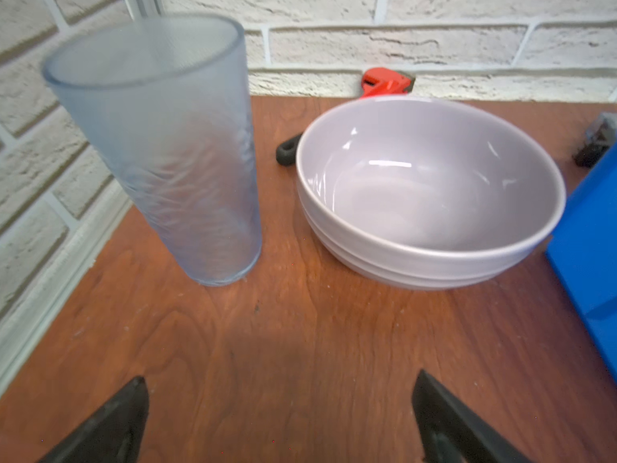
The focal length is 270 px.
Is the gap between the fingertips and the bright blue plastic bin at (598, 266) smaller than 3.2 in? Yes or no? No.
